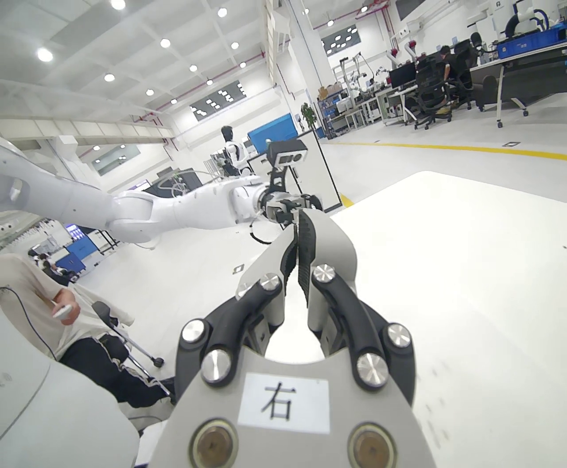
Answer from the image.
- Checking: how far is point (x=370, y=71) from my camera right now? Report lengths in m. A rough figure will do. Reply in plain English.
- From where the picture was taken, point (x=370, y=71) is about 5.6 m away.
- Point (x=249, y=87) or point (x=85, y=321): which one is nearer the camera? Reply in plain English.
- Looking at point (x=249, y=87) and point (x=85, y=321), the camera sits closer to point (x=85, y=321).
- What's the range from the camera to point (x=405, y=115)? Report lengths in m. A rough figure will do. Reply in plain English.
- Measured from the camera, point (x=405, y=115) is 4.2 m away.
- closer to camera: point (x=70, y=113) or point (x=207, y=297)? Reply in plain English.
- Of the two, point (x=70, y=113) and point (x=207, y=297), the one nearest the camera is point (x=207, y=297).
